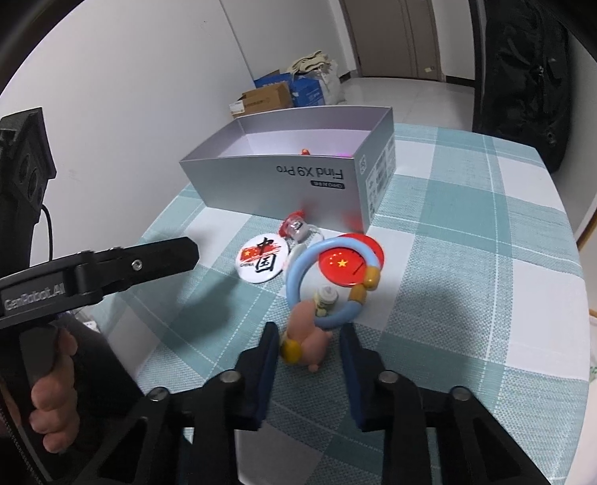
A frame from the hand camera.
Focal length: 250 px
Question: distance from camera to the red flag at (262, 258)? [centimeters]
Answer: about 17.1 cm

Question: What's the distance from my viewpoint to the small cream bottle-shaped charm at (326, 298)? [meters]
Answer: about 0.133 m

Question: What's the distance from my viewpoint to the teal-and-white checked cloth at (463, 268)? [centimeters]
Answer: about 12.6 cm

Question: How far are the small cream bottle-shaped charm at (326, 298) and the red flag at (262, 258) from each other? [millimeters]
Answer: about 59 mm

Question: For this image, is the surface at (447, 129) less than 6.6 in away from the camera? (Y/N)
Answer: N

